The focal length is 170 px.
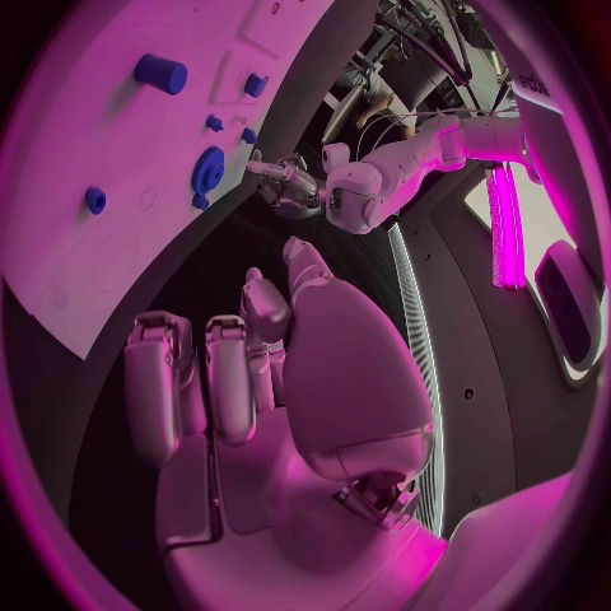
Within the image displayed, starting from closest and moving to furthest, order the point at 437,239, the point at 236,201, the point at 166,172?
the point at 166,172 → the point at 236,201 → the point at 437,239

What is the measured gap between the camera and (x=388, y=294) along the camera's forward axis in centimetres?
168.0

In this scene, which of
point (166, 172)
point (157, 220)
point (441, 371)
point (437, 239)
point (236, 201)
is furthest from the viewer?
point (437, 239)

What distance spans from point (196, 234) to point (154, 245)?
13.9 centimetres

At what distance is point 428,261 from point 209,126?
232.1 cm

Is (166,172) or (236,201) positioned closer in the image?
(166,172)

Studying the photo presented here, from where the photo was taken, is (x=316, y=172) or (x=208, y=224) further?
(x=316, y=172)

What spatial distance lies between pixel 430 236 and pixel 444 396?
166.4 cm

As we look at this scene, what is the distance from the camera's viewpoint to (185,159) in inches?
5.71

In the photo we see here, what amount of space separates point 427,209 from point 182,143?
3017 millimetres

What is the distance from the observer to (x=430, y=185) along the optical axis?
2123 millimetres

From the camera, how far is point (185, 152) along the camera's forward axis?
0.137 meters

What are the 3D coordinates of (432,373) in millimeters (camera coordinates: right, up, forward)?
(1137, -477, 1188)

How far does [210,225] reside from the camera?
0.346 meters

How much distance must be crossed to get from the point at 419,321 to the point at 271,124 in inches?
73.16

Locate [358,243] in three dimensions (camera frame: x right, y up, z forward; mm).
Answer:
(590, 509, 1671)

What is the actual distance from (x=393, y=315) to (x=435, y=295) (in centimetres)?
53.3

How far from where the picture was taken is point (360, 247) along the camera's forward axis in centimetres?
168.2

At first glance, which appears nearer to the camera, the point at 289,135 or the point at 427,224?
the point at 289,135

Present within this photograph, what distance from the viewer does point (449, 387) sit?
3.342 ft

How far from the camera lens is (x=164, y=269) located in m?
0.241

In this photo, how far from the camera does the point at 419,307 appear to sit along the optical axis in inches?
63.30

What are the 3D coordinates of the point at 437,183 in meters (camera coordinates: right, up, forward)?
(2.249, 1.608, 2.029)
